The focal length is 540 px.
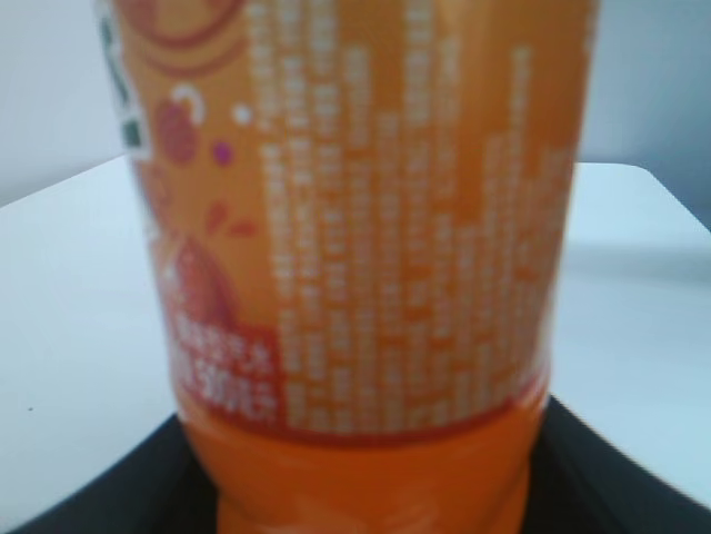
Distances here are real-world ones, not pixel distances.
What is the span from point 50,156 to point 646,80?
1.505 ft

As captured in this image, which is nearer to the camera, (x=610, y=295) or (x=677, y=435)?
(x=677, y=435)

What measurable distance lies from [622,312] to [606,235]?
7.3cm

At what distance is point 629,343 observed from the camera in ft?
0.665

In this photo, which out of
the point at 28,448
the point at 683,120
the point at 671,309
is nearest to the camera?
the point at 28,448

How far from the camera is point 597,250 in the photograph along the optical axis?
26.7 centimetres

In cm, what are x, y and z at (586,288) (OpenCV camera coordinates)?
(9.9, 1.7, 23.5)

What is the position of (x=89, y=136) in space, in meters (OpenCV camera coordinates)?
(-0.223, -0.094, 0.463)

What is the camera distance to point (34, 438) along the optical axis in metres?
0.164

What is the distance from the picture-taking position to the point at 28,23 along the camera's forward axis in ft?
1.326

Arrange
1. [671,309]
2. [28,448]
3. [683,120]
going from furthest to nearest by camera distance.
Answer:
[683,120] → [671,309] → [28,448]

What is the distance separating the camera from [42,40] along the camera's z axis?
1.356 ft

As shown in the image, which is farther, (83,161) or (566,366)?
(83,161)

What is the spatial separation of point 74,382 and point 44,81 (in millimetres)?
327

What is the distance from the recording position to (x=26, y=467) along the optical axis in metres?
0.153

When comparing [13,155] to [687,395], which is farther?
[13,155]

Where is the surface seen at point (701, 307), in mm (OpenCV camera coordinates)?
(143, 24, 227)

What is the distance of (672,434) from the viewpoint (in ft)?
0.534

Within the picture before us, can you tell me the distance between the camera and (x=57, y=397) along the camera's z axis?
18.1 cm

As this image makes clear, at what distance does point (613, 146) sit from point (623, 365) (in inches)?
10.57

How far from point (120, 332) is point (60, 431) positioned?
0.054 m

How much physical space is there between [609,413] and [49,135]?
17.54 inches

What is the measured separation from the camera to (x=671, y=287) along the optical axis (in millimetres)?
239
